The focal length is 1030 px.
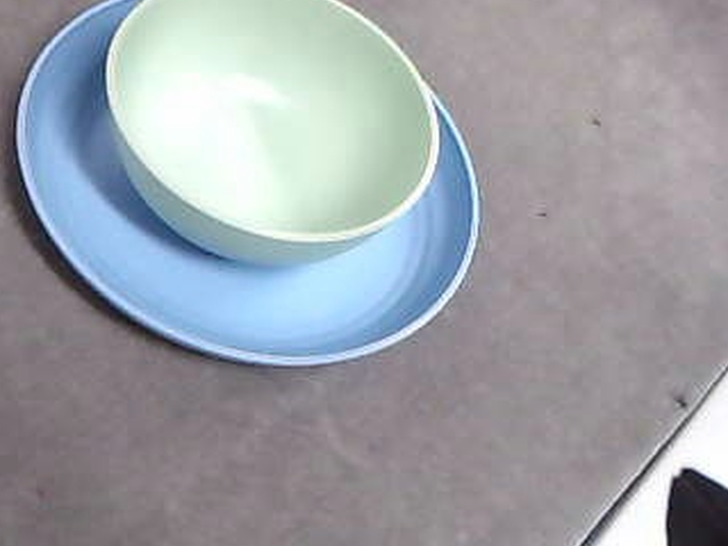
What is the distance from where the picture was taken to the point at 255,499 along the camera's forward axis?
0.379 meters

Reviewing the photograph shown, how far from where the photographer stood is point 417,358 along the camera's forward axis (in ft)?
1.441

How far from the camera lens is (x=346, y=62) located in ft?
1.508

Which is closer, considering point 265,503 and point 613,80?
point 265,503

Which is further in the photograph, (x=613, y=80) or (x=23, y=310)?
(x=613, y=80)

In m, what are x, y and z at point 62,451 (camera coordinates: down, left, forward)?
(0.064, 0.107, 0.362)

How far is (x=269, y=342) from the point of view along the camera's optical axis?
406 millimetres

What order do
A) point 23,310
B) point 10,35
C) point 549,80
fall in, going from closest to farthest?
point 23,310
point 10,35
point 549,80

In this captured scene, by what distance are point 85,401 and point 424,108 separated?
0.186 meters

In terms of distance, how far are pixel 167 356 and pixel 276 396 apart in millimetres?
46

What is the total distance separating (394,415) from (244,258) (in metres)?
0.088

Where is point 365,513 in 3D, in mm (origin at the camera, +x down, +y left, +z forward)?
(90, 0, 391)

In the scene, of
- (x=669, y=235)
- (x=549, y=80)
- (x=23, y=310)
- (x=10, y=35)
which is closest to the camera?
(x=23, y=310)

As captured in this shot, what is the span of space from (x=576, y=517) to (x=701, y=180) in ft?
0.731

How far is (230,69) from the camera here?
461 millimetres

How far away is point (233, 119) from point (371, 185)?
7.2cm

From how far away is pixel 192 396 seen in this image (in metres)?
0.391

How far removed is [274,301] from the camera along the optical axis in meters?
0.422

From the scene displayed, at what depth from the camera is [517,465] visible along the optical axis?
42.7 centimetres

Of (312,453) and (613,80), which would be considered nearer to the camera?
(312,453)

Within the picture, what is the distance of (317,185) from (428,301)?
0.075 m

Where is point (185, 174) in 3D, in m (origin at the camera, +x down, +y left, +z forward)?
(-0.042, 0.076, 0.437)

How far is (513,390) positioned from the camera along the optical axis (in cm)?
44.7
